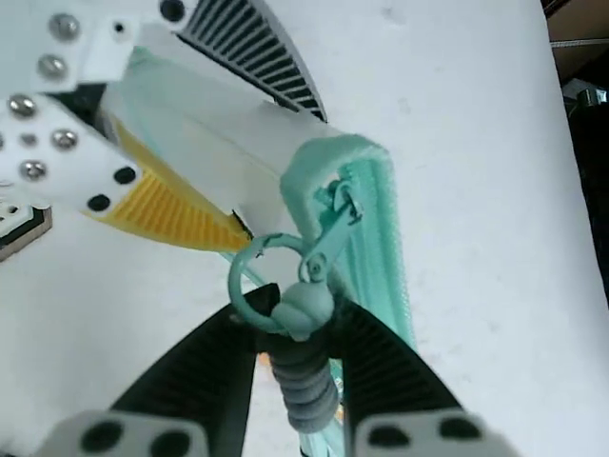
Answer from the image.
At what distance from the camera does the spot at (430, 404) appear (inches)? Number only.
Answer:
3.4
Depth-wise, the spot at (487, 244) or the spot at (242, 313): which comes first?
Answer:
spot at (242, 313)
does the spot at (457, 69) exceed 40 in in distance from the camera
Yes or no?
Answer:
No
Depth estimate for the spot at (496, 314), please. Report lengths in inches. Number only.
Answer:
16.3
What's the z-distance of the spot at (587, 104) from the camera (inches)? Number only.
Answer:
26.1
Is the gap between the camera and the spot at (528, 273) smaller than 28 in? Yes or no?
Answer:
Yes
